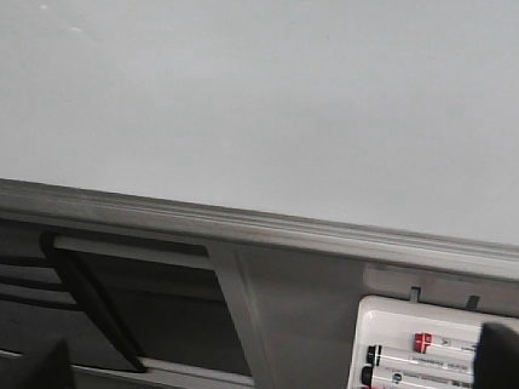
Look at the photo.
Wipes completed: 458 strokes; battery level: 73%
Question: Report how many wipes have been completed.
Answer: 458 strokes have been completed.

Question: does the tool need to go right to center on the small white tray at (489, 375)
Return a boolean.
Answer: True

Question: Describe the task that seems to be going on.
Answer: The gripper seems to be working at a whiteboard, perhaps to pick up a marker or wipe the board.

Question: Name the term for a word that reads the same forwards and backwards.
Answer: A palindrome.

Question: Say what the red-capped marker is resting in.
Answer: The red-capped marker is in a white tray.

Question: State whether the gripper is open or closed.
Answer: It looks open.

